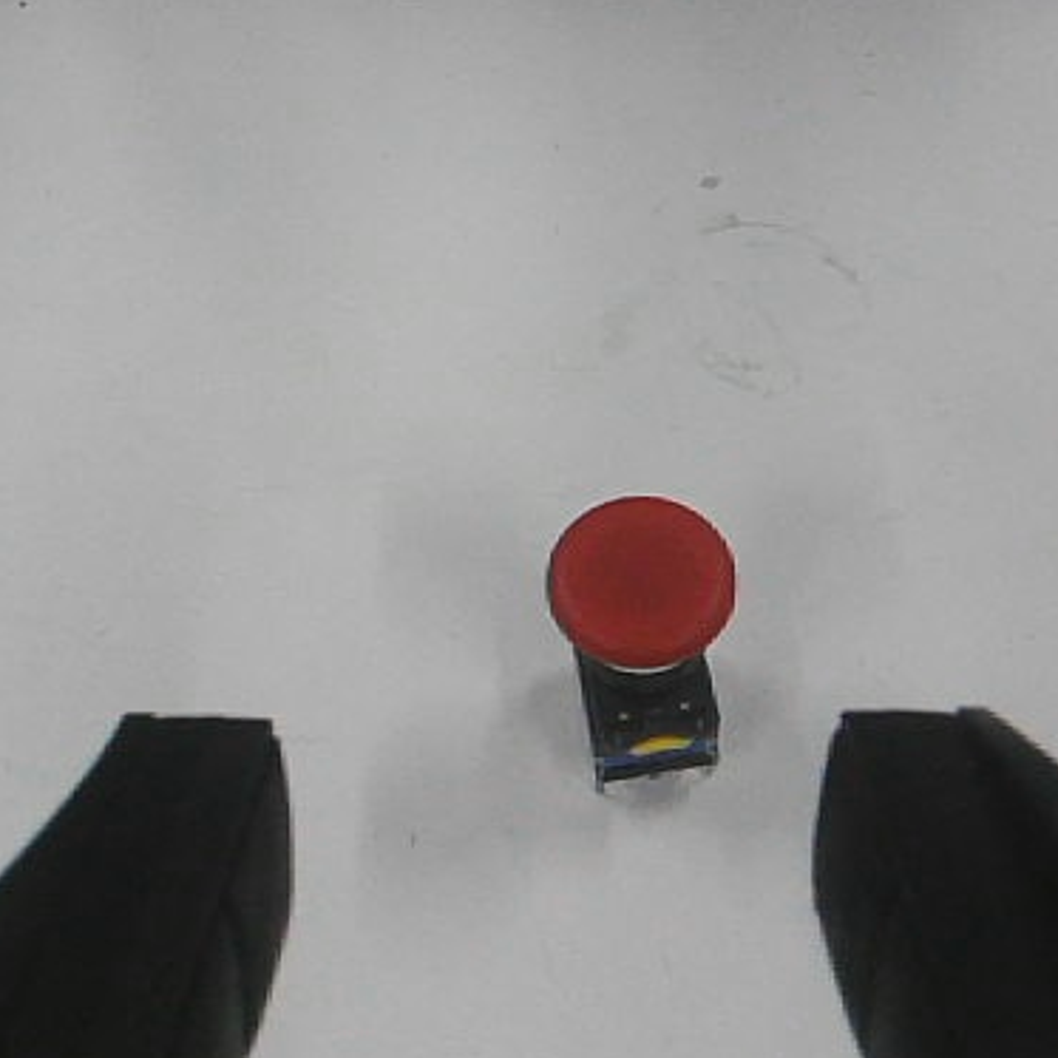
- estimated width of the red button: 37 mm
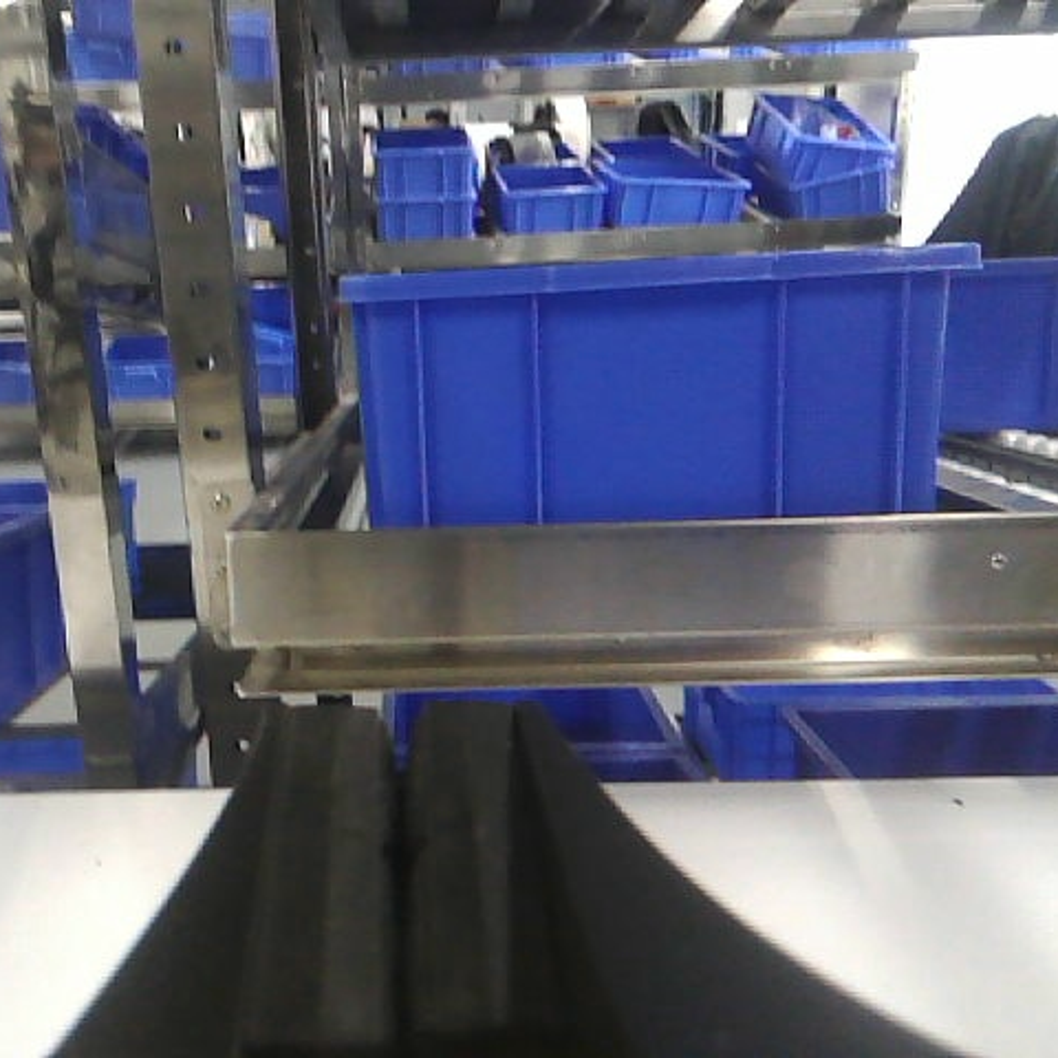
- estimated width of the large blue crate at (757, 384): 148 mm
